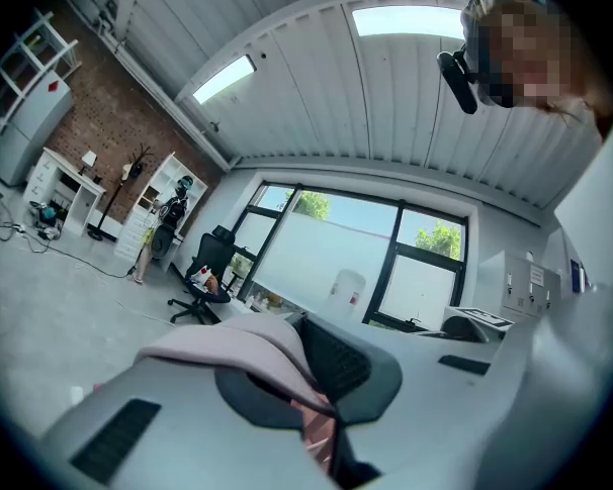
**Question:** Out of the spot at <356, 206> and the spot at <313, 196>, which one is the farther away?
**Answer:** The spot at <313, 196>.

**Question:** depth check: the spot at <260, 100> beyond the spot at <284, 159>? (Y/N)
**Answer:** N.

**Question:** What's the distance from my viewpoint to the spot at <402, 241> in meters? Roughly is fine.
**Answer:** 2.1 metres.

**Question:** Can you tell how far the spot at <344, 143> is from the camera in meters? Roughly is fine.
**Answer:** 2.2 metres.

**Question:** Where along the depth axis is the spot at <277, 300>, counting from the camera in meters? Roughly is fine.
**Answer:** 2.5 metres.

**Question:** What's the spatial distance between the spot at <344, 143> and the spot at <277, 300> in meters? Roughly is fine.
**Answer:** 2.8 metres.

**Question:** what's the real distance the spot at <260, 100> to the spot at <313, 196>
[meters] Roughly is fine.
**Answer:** 2.0 metres.

